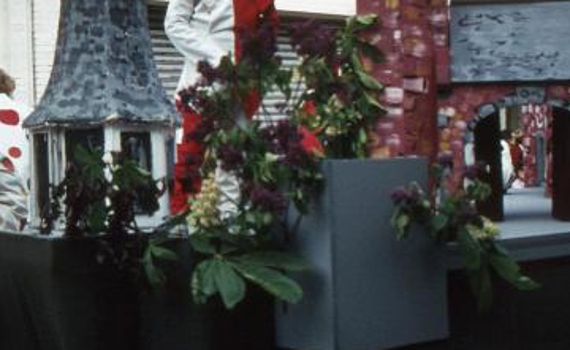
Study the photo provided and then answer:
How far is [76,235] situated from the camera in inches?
111

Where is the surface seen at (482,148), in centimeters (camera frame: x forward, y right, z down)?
(480, 80, -11)

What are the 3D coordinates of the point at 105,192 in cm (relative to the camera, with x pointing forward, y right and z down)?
(282, -42, 4)

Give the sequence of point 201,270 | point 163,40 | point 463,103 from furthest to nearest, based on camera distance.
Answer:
point 163,40 → point 463,103 → point 201,270

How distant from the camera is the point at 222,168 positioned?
9.13ft

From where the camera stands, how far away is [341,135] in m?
2.94

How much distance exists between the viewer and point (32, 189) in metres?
4.39

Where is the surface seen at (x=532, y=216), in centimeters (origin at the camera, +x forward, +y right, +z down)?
(436, 91, 15)

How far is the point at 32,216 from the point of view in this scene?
14.5 feet

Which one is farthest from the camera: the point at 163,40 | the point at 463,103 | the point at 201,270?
the point at 163,40

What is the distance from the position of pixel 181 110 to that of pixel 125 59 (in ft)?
4.29

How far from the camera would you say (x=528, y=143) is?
7005mm

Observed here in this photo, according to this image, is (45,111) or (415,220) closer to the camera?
(415,220)

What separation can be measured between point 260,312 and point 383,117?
0.81 m

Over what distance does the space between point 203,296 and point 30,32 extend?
953cm

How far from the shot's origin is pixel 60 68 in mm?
4276

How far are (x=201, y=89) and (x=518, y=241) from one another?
3.21 ft

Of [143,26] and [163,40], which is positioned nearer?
[143,26]

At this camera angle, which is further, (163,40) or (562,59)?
(163,40)

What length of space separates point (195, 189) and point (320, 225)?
0.49m

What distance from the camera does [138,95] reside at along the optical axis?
4.25 metres

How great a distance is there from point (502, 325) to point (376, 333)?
0.50 m

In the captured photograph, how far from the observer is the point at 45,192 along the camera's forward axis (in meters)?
4.32
